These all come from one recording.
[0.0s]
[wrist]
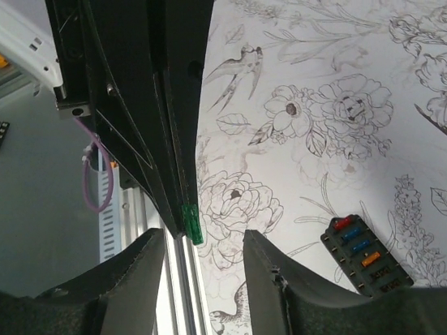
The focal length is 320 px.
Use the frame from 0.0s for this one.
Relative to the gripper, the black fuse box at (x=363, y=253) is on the right.
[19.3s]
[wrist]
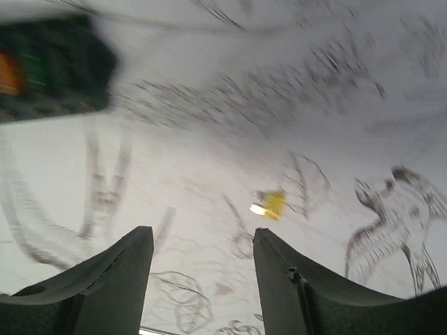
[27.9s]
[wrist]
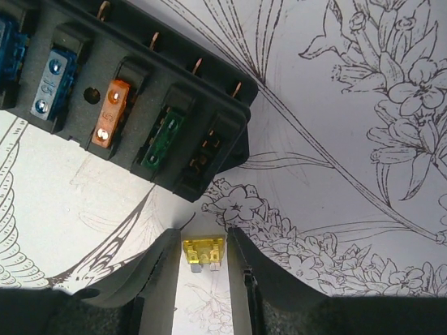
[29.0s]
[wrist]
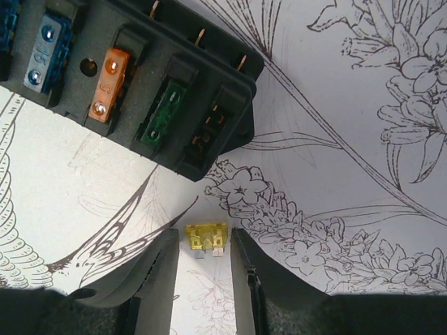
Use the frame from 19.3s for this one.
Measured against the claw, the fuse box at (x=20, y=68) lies left.
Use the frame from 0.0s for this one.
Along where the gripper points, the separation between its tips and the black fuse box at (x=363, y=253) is 0.089 metres.
